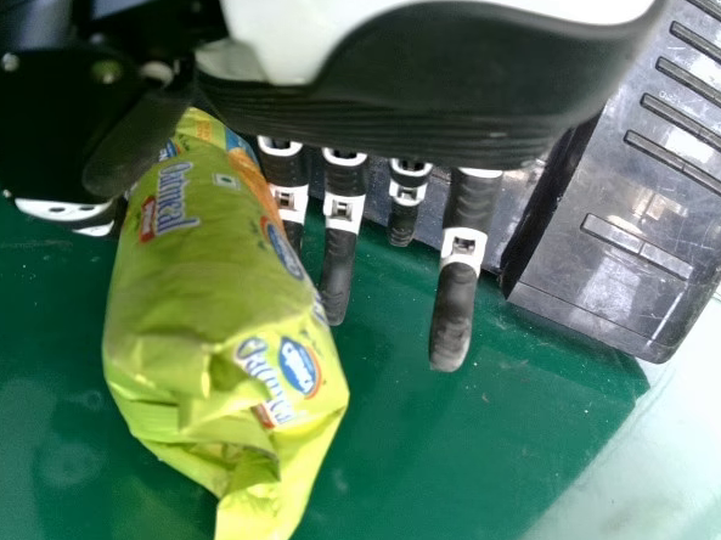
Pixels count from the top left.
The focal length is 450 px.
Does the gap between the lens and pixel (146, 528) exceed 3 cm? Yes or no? yes
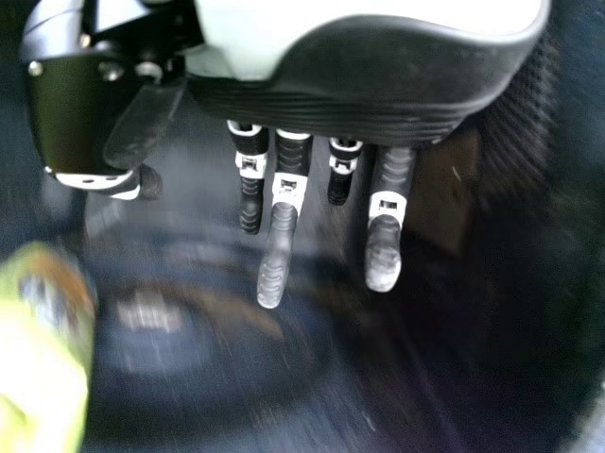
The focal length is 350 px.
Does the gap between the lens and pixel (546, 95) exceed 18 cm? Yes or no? no
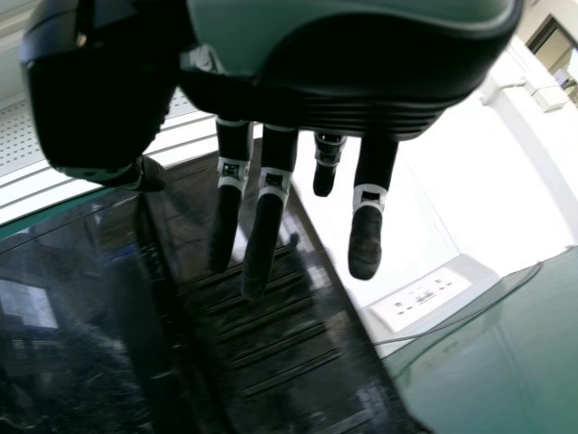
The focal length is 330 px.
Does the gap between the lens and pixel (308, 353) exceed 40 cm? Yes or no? no
